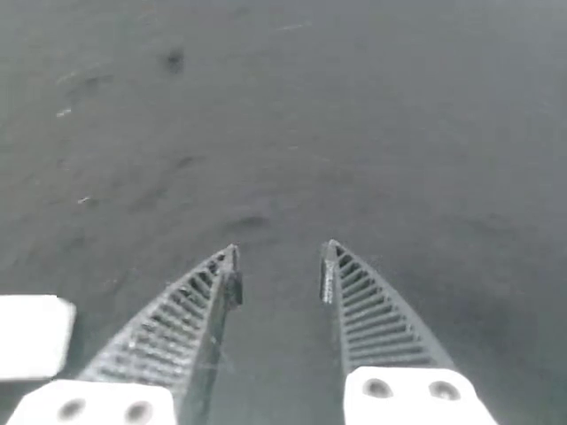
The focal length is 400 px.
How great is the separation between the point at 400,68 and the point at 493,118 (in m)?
0.063

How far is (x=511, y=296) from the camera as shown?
0.189 meters

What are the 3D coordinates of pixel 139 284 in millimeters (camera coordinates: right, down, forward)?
(-65, 36, 189)

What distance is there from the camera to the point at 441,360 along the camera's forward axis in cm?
8.5

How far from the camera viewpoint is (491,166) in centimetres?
22.3

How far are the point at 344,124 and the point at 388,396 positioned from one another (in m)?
0.181

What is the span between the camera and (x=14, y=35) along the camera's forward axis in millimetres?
265

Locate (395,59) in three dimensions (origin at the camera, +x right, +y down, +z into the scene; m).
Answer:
(0.075, -0.094, 0.259)

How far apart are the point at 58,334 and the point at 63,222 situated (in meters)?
0.062

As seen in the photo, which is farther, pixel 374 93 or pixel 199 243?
pixel 374 93

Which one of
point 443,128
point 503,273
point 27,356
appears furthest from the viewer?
point 443,128

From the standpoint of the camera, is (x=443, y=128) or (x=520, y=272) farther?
(x=443, y=128)

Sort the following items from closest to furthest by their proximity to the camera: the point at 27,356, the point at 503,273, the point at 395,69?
the point at 27,356 < the point at 503,273 < the point at 395,69

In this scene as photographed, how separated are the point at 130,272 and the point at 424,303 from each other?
0.139m

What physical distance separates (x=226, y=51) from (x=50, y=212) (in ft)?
0.469

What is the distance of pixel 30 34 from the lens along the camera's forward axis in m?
0.266

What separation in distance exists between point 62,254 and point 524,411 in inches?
8.54

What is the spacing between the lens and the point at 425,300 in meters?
0.187

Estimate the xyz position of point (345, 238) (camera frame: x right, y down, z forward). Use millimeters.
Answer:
(34, 16, 201)

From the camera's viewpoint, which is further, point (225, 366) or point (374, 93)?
point (374, 93)

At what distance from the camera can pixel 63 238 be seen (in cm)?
19.9

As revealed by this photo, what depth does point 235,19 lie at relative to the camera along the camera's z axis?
10.83 inches

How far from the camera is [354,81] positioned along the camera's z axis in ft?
0.822
